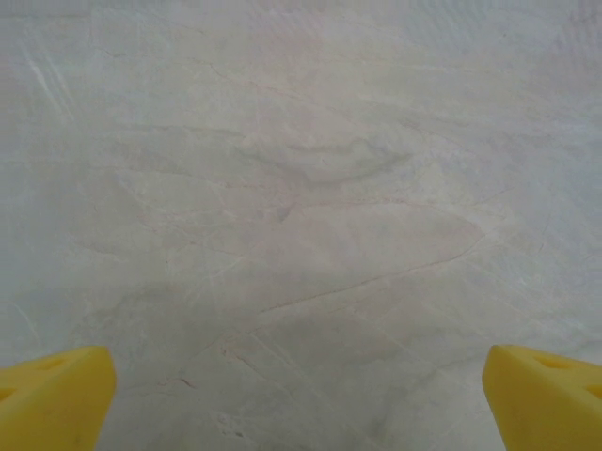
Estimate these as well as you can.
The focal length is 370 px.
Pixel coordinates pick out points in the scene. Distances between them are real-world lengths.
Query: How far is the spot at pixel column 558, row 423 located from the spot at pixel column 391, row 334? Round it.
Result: 9 cm
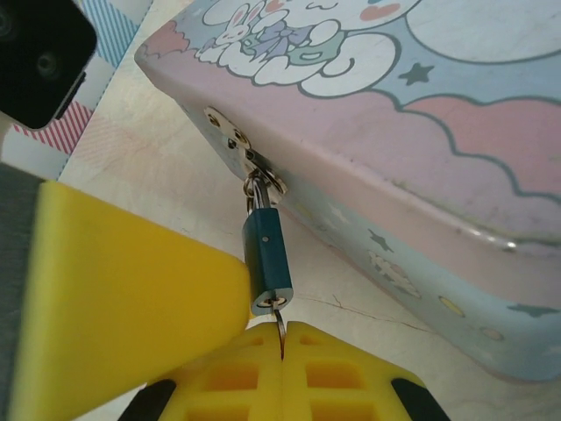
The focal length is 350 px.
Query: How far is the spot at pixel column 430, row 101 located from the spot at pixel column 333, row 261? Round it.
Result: 12 cm
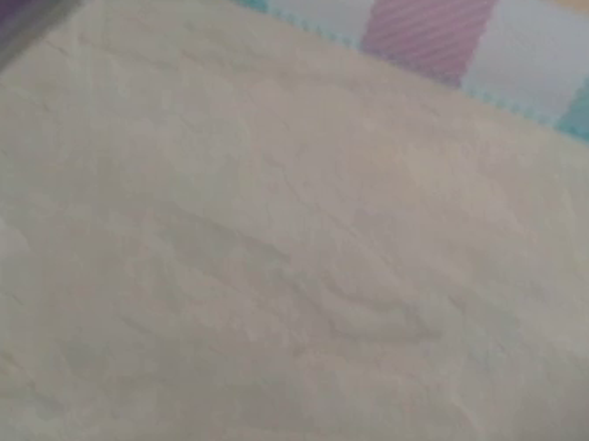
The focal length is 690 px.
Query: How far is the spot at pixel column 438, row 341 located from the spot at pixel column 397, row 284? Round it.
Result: 4 cm
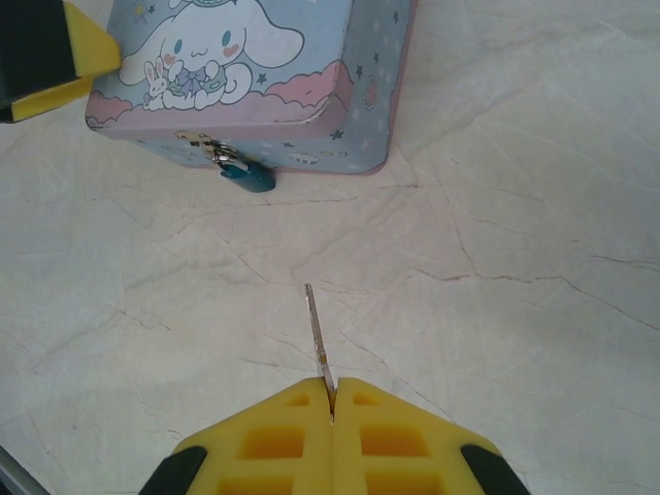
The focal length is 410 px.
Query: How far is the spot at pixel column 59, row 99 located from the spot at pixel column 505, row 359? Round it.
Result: 33 cm
